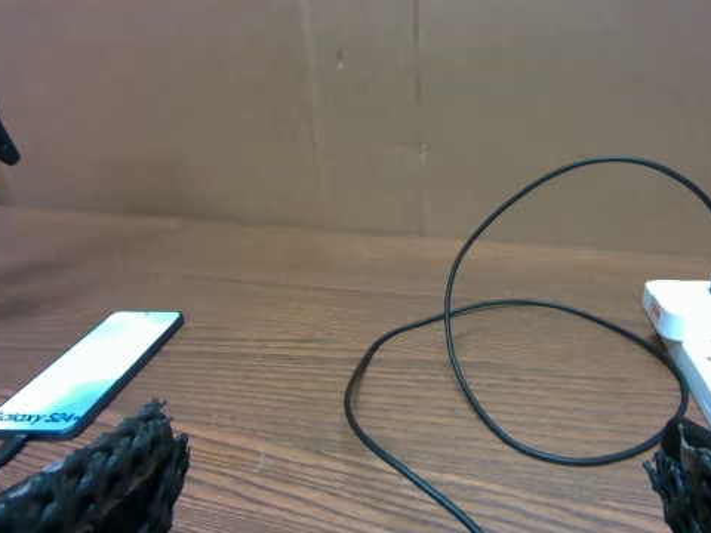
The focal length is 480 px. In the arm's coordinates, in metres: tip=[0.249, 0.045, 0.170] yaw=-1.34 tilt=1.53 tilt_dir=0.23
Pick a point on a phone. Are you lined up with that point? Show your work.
Phone: pixel (54, 407)
Going straight down, the gripper lands: below the image
Gap right in the image ≈ -0.286 m
Gap up in the image ≈ 0.201 m
Image right, in the arm's axes = (cos(yaw), sin(yaw)) = (cos(-1.34), sin(-1.34)) = (0.229, -0.973)
Image up, in the arm's axes = (-sin(yaw), cos(yaw)) = (0.973, 0.229)
Move = gap right × image right + gap up × image up = -0.286 × (0.229, -0.973) + 0.201 × (0.973, 0.229) = (0.130, 0.324) m
Goal = tip + move = (0.249, 0.045) + (0.130, 0.324) = (0.379, 0.369) m
Distance to move = √(0.130² + 0.324²) = 0.349 m
Lined up (within 0.02 m)? 0.349 ≥ 0.02, so no
